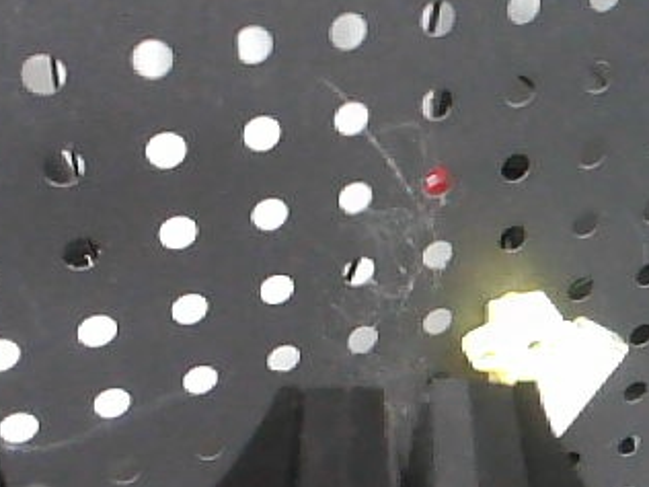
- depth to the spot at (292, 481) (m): 0.091
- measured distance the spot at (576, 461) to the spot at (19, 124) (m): 0.143
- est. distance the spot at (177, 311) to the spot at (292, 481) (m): 0.092
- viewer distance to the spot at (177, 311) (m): 0.180
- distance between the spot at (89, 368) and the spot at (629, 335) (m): 0.111
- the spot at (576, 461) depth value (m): 0.228
